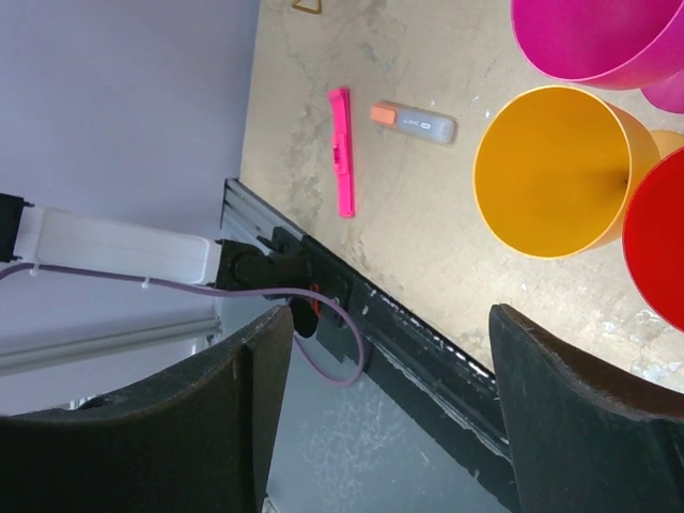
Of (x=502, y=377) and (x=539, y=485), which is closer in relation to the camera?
(x=539, y=485)

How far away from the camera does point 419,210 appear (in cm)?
50.7

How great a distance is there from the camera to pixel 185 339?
975 millimetres

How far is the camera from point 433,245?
1.626 ft

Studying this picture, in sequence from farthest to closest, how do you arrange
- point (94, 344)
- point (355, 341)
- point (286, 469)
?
point (94, 344) > point (286, 469) > point (355, 341)

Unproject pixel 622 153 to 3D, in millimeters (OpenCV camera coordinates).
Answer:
(176, -65, 272)

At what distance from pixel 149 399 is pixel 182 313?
0.93 meters

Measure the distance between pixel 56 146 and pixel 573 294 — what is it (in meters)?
0.71

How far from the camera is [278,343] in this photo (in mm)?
131

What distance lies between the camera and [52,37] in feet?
2.13

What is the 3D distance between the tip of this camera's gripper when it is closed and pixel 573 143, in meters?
0.18

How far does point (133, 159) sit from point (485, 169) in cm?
67.1

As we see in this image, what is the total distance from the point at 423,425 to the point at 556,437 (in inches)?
18.47

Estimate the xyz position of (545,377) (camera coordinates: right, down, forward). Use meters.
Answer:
(0.041, 0.025, 0.089)

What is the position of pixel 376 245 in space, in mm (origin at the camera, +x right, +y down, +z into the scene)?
(44, -14, 571)

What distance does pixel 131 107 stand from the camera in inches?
29.02

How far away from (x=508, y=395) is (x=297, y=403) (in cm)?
66.4

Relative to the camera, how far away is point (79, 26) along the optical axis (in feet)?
2.15

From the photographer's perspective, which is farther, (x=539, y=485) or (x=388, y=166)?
(x=388, y=166)

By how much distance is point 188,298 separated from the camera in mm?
953

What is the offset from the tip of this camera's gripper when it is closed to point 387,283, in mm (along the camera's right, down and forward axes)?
(40, 16, 412)

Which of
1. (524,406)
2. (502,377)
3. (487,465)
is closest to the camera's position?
(524,406)

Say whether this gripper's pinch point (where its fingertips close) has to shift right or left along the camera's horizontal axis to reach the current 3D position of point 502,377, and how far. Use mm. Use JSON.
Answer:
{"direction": "right", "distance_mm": 29}

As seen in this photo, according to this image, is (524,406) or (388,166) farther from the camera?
(388,166)

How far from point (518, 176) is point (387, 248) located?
303 millimetres

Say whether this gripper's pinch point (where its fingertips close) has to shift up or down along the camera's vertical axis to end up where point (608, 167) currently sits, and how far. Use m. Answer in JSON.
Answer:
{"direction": "up", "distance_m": 0.075}

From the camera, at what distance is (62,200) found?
29.32 inches
